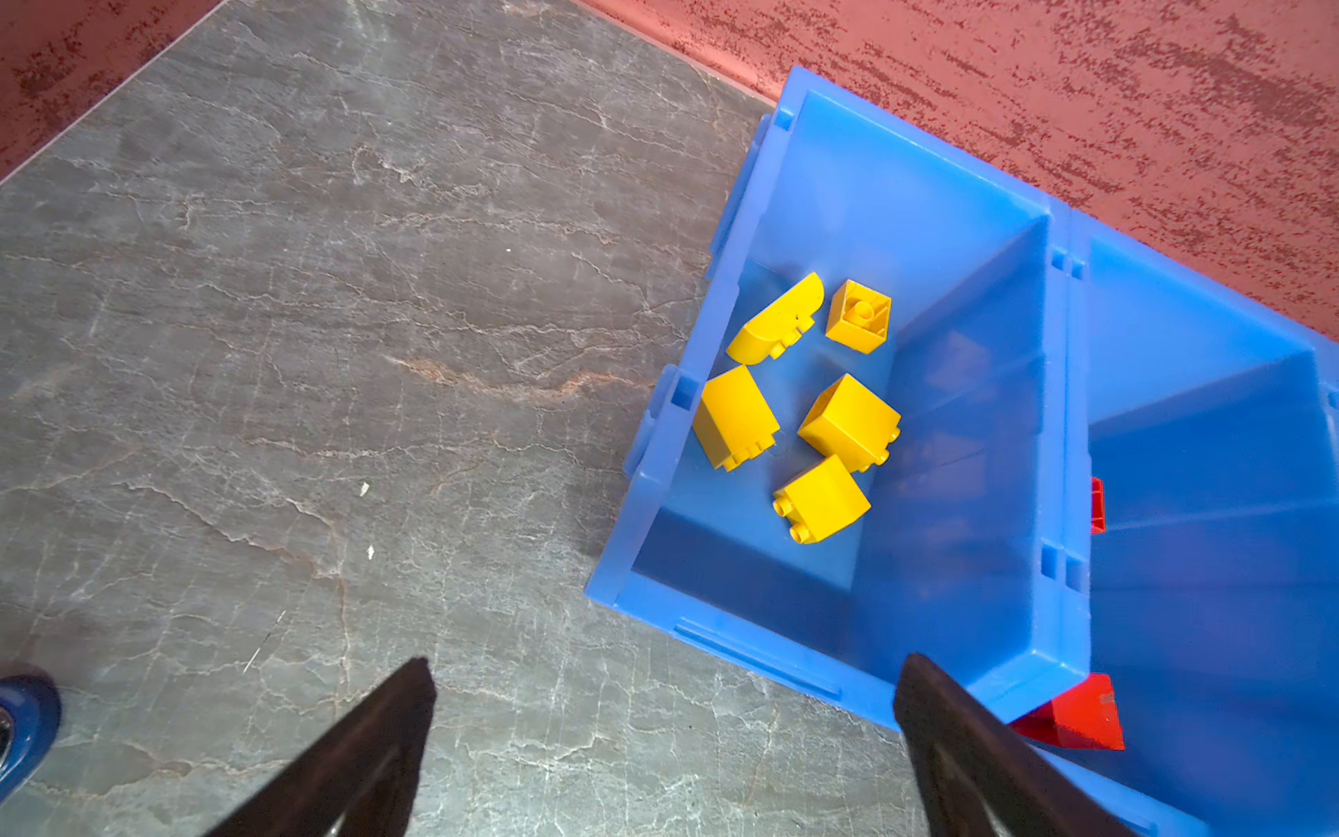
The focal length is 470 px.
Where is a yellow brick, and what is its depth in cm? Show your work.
Location: (820, 501)
Endpoints: (791, 522), (854, 480)
Apparent span = sqrt((854 - 791)^2 + (522 - 480)^2) = 76 px
True span ≈ 4.0 cm
Depth = focal length * true span / apparent span = 470 * 4.0 / 76 = 24.7 cm
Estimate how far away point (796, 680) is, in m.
0.197
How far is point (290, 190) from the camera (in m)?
0.273
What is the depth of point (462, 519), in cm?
23.7
